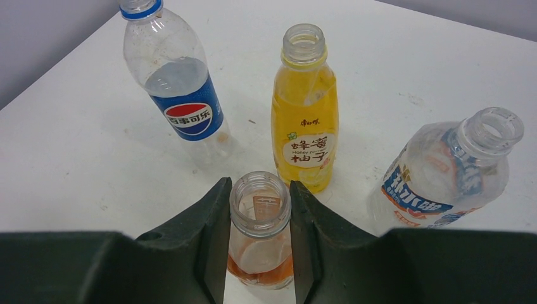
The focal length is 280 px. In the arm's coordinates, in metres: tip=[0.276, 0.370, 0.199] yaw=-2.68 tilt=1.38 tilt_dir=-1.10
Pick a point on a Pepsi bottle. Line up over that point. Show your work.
Pepsi bottle: pixel (163, 50)
Where the gripper would land: (260, 185)
Offset right in the picture ≈ -0.080 m
Offset up in the picture ≈ 0.122 m
Picture right, in the arm's axes = (cos(yaw), sin(yaw)) = (cos(-2.68), sin(-2.68)) = (-0.895, -0.445)
Picture up, in the arm's axes = (-sin(yaw), cos(yaw)) = (0.445, -0.895)
Move = offset right × picture right + offset up × picture up = -0.080 × (-0.895, -0.445) + 0.122 × (0.445, -0.895) = (0.126, -0.074) m
New position = tip + move = (0.276, 0.370) + (0.126, -0.074) = (0.402, 0.296) m
Distance to move = √(0.126² + (-0.074)²) = 0.146 m
Lined up before the move (within 0.02 m)? 0.146 ≥ 0.02, so no
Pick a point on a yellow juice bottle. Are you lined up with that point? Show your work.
Yellow juice bottle: pixel (304, 99)
Where the gripper would land: (260, 185)
Offset right in the picture ≈ 0.030 m
Offset up in the picture ≈ 0.076 m
Picture right, in the arm's axes = (cos(yaw), sin(yaw)) = (cos(-2.68), sin(-2.68)) = (-0.895, -0.445)
Picture up, in the arm's axes = (-sin(yaw), cos(yaw)) = (0.445, -0.895)
Move = offset right × picture right + offset up × picture up = 0.030 × (-0.895, -0.445) + 0.076 × (0.445, -0.895) = (0.007, -0.081) m
New position = tip + move = (0.276, 0.370) + (0.007, -0.081) = (0.283, 0.289) m
Distance to move = √(0.007² + (-0.081)²) = 0.081 m
Lined up (within 0.02 m)? 0.081 ≥ 0.02, so no
